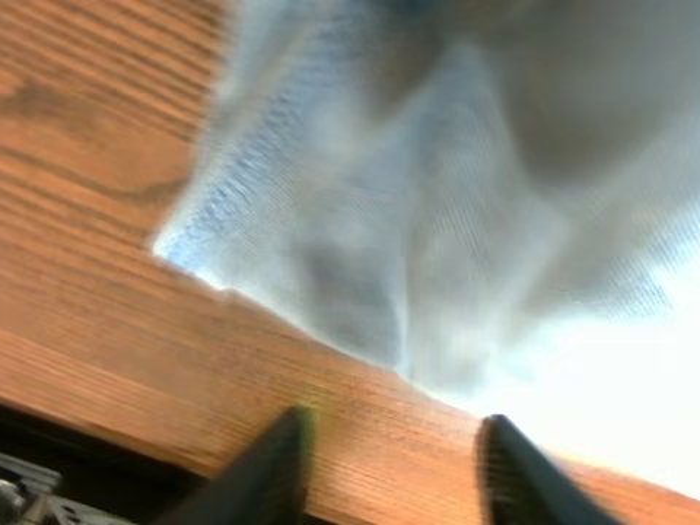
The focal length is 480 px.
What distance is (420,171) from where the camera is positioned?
3.53 inches

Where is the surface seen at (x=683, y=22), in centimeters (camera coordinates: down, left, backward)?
(-3.3, -4.6, -6.1)

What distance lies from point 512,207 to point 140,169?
81 mm

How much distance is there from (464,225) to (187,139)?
0.194 ft

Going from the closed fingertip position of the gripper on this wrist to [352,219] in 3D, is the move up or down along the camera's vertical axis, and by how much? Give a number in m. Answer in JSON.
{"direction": "up", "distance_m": 0.043}

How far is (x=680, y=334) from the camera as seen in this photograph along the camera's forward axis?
9.8cm

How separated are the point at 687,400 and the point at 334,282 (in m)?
0.095

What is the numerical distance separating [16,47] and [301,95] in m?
0.057

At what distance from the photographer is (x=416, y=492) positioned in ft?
0.641

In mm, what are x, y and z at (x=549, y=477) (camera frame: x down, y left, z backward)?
(30, -28, -63)

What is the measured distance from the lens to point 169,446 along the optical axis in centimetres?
22.9

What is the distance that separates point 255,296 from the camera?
0.430ft

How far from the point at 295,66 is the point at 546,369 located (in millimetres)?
94

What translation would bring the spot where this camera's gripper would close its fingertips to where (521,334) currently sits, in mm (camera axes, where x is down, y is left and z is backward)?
(-16, -33, -18)

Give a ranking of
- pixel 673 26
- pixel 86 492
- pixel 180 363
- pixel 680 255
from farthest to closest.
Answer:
pixel 86 492 > pixel 180 363 > pixel 680 255 > pixel 673 26

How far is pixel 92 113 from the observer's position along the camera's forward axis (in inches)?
4.03

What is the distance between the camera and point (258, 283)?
0.127m

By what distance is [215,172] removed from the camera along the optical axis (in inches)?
4.10

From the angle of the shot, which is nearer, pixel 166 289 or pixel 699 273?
pixel 699 273

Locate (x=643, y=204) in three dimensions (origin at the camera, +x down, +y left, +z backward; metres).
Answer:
(-0.010, -0.053, -0.081)

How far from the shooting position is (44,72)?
9.9cm

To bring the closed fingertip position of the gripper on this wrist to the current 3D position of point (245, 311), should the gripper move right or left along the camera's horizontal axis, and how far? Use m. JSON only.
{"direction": "left", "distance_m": 0.038}

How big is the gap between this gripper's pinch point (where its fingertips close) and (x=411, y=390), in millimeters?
49

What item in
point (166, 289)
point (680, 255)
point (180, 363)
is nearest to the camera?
point (680, 255)

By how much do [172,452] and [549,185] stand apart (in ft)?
0.724

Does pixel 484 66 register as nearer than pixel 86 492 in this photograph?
Yes

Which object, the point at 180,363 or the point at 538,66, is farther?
the point at 180,363
